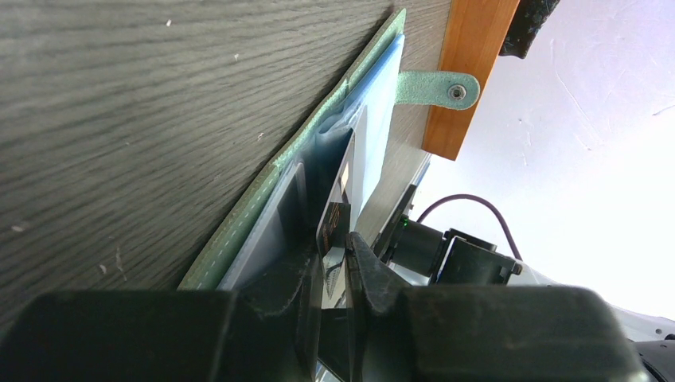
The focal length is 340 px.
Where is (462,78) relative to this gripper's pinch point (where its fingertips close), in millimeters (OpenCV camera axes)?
(70, -79, 34)

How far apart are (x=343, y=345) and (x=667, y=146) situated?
2.196 feet

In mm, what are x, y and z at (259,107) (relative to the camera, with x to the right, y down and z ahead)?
(-19, -21, 84)

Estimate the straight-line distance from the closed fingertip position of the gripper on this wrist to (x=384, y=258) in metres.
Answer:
0.305

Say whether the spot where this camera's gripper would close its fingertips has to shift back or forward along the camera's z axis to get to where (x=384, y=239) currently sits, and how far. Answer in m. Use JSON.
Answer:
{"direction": "forward", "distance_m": 0.262}

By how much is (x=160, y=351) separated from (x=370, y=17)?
0.428 feet

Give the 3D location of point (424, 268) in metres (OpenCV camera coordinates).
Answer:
(0.109, 0.094, 0.430)

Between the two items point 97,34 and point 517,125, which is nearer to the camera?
point 97,34

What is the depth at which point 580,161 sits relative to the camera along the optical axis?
60.3 cm

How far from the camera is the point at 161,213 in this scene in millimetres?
67

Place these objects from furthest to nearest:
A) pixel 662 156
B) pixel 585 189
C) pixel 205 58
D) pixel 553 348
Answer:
pixel 585 189 → pixel 662 156 → pixel 205 58 → pixel 553 348

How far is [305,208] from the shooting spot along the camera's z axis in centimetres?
12.1

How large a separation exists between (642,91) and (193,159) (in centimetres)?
68.7

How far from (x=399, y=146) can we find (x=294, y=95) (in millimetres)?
216

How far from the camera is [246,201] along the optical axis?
9.2cm

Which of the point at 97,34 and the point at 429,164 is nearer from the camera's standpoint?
the point at 97,34

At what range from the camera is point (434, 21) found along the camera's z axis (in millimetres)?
244

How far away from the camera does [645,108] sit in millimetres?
528

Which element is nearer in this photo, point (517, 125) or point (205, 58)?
point (205, 58)

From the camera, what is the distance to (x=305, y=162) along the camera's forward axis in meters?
0.111

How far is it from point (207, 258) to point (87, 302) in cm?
5.4

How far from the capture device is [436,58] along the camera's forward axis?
1.009 ft

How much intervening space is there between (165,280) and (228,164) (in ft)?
0.097

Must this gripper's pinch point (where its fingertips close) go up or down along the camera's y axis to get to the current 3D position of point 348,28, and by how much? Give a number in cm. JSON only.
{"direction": "up", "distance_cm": 7.3}

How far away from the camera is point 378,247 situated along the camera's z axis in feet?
1.317

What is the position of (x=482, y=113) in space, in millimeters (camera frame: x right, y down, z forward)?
(269, -148, 633)

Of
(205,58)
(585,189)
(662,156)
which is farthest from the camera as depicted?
(585,189)
